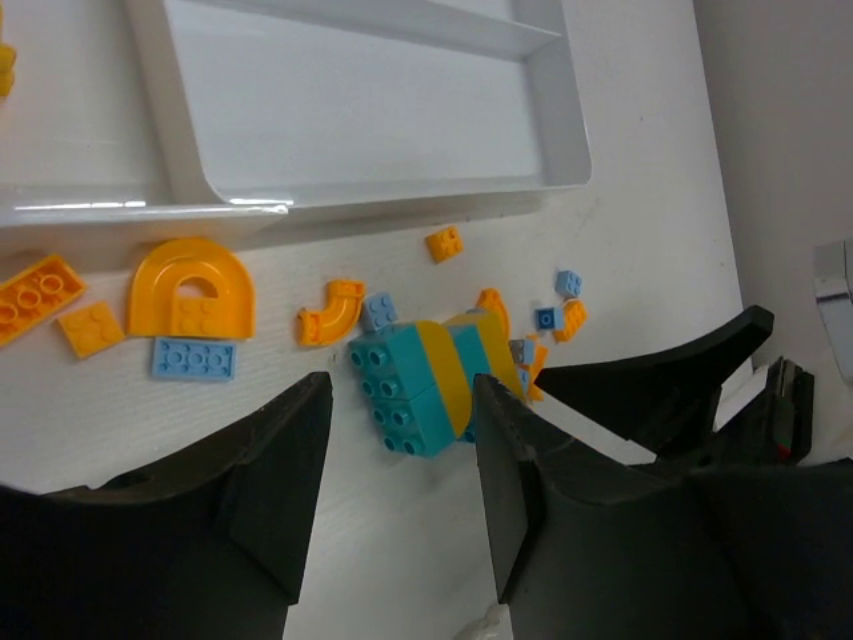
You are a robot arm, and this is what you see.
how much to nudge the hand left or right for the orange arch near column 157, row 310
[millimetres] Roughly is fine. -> left: 99
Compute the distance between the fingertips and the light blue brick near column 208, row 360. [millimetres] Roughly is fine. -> 105
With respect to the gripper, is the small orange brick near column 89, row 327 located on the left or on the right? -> left
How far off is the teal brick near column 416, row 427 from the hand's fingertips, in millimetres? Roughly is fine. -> 105
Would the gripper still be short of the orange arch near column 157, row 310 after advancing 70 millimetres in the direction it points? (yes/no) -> No
